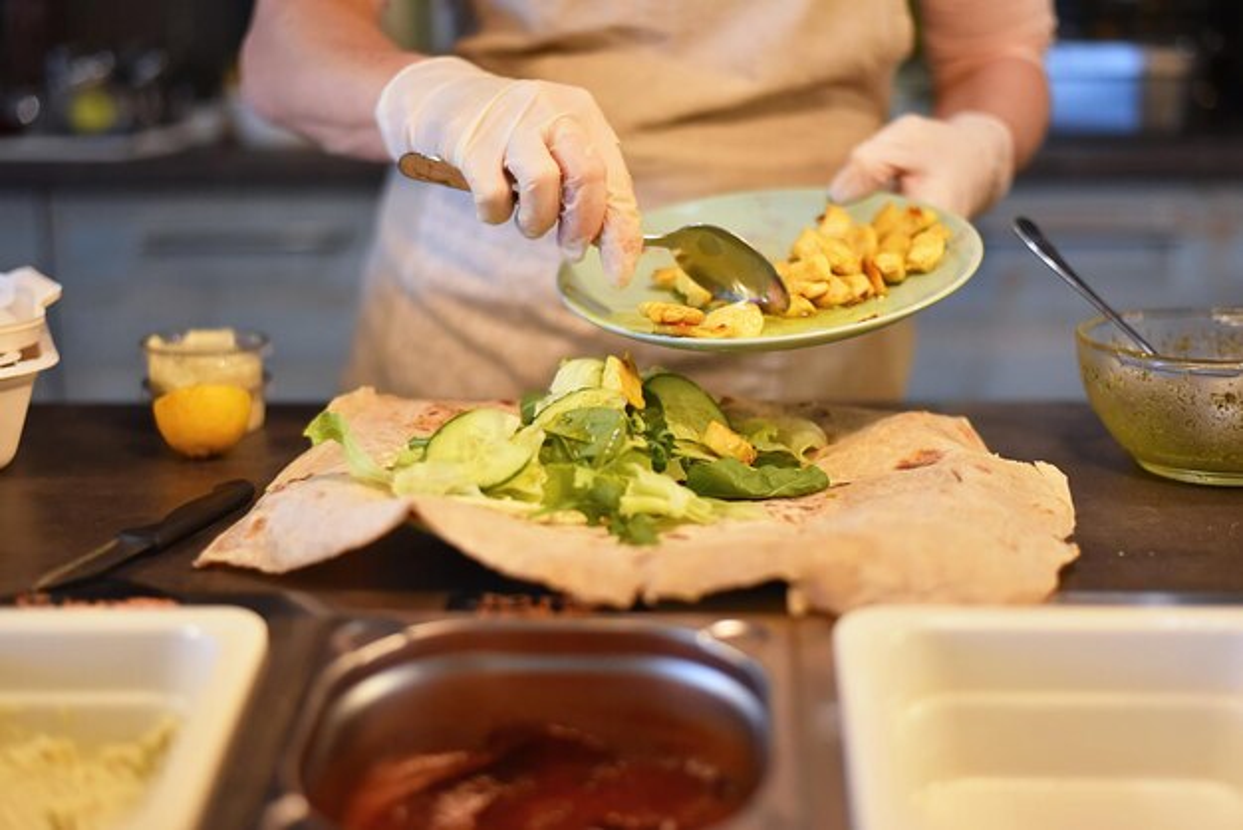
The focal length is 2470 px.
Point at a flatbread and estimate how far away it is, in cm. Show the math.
Position in the image: (811, 545)
Edge pixels: (239, 521), (1073, 527)
Apparent span = √((1073 − 239)² + (527 − 521)²) = 834 px
Actual span ≈ 37.4 cm
Distance from the camera = focal length × actual span / apparent span = 2470 × 37.4 / 834 = 110.8 cm
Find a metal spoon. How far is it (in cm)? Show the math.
Position in the image: (688, 249)
Edge pixels: (402, 157), (783, 284)
Apparent span = √((783 − 402)² + (284 − 157)²) = 402 px
Actual span ≈ 21.1 cm
Distance from the camera = focal length × actual span / apparent span = 2470 × 21.1 / 402 = 129.6 cm
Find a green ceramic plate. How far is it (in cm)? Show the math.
Position in the image: (771, 241)
Edge pixels: (556, 280), (977, 261)
Apparent span = √((977 − 556)² + (280 − 261)²) = 421 px
Actual span ≈ 22.6 cm
Distance from the camera = focal length × actual span / apparent span = 2470 × 22.6 / 421 = 132.6 cm
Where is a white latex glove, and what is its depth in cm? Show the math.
Position in the image: (521, 151)
Edge pixels: (396, 76), (642, 239)
Apparent span = √((642 − 396)² + (239 − 76)²) = 295 px
Actual span ≈ 14.9 cm
Distance from the camera = focal length × actual span / apparent span = 2470 × 14.9 / 295 = 124.8 cm
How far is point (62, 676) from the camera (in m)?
1.056
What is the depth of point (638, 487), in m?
1.140
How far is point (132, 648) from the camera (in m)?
1.050
